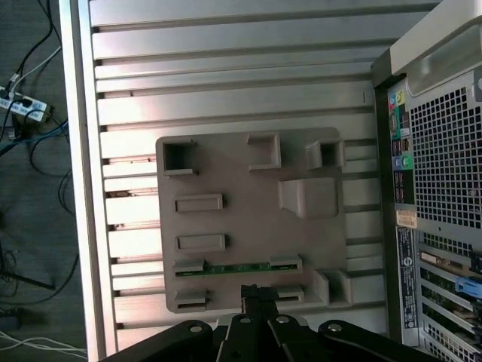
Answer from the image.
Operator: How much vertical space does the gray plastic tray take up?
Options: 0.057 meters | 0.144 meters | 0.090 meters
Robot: 0.144 meters
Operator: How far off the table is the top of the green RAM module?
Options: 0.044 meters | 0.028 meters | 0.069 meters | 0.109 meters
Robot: 0.028 meters
